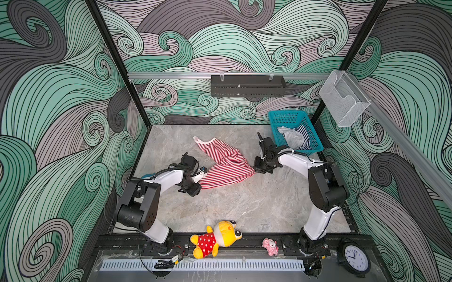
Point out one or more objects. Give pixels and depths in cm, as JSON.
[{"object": "small pink plush toy", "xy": [272, 246], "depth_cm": 71.6}, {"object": "white slotted cable duct", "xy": [105, 264], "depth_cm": 71.0}, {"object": "blue white striped tank top", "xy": [306, 146], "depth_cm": 104.6}, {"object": "black base mounting rail", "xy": [111, 247], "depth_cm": 75.4}, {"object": "yellow plush toy red dress", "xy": [224, 234], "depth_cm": 71.5}, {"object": "black perforated metal shelf", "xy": [271, 85], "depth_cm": 97.0}]
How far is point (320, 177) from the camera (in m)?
0.499
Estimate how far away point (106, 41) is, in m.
0.815
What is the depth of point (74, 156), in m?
0.655
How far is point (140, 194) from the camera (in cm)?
50.8
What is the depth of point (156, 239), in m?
0.597
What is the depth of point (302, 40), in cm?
84.7
